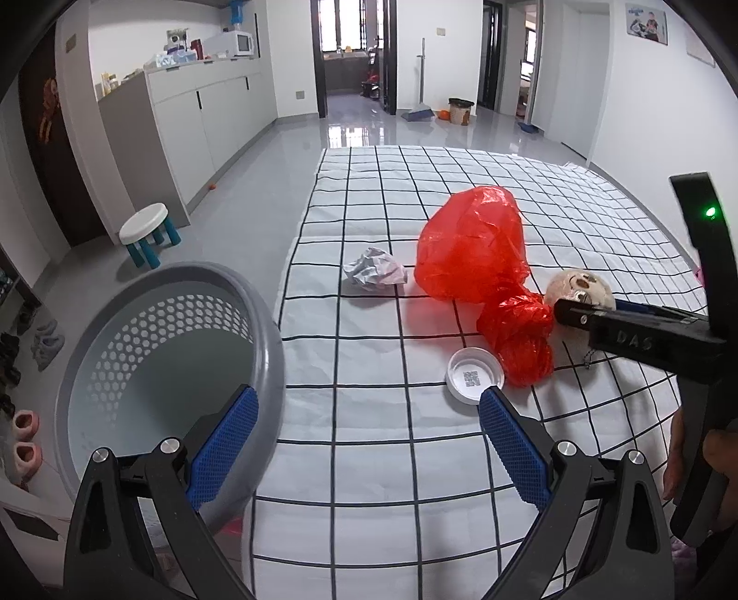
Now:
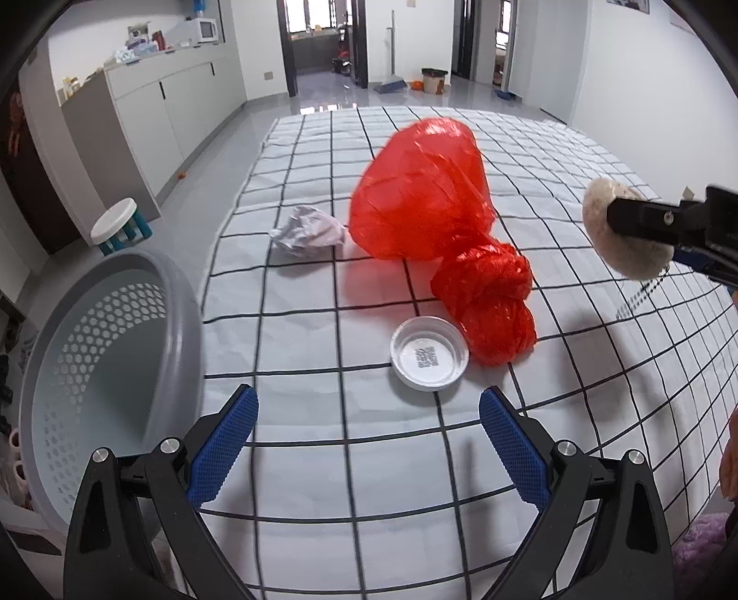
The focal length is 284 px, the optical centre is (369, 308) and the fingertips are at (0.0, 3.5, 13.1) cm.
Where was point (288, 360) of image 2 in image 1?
[363, 376]
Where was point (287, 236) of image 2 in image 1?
[361, 272]
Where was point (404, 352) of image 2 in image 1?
[455, 374]
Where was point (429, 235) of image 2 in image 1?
[478, 285]
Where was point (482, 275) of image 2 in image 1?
[517, 318]
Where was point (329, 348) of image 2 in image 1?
[396, 368]
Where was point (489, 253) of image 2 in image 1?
[523, 302]
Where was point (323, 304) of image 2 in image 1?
[390, 332]
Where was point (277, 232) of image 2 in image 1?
[351, 268]
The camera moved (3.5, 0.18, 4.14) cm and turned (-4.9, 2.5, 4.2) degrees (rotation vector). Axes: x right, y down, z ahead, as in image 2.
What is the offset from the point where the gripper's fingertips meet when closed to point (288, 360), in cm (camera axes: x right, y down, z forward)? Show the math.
Same point in image 1: (363, 376)
Lens distortion: small
Without the rotation = (363, 376) rotated by (4.9, -2.5, -4.2) degrees = (355, 352)
Disparity in x = 355 − 288 = 67 px
Pixels from centre = 355 − 369 = -14 px
Depth = (focal length × move right − pixels from centre × move ahead) / disparity = (284 × 3.5 − (-14) × 4.14) / 67 = (994 − (-57.96)) / 67 = 1051.96 / 67 = 15.7 cm
Right of the camera ≈ -4.7 cm
Down from the camera ≈ 3.0 cm
From the fingertips = (right, down, depth) − fingertips = (-4.7, 3.0, 15.7) − (0.0, 3.5, 13.1) = (-4.7, -0.5, 2.6) cm
Between the fingers? no
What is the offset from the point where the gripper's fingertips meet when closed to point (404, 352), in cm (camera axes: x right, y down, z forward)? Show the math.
Same point in image 1: (455, 374)
Lens distortion: too large to triangulate
Depth ≈ 15.2 cm
Right of the camera = (x − centre x) × depth / focal length = (404 − 369) × 15.2 / 284 = 1.9 cm
Down from the camera = (y − centre y) × depth / focal length = (352 − 308) × 15.2 / 284 = 2.4 cm
From the fingertips = (right, down, depth) − fingertips = (1.9, 2.4, 15.2) − (0.0, 3.5, 13.1) = (1.9, -1.1, 2.1) cm
Between the fingers? no
